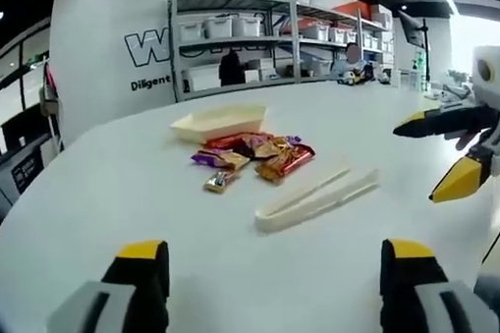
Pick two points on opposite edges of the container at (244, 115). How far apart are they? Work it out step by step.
Physical size ≈ 19.0 cm
Edge pixels: (174, 133), (265, 114)
Size in pixels = √((265 - 174)² + (133 - 114)²) = 93 px
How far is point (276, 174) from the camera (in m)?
0.232
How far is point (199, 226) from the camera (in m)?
0.170
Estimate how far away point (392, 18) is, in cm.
364.4
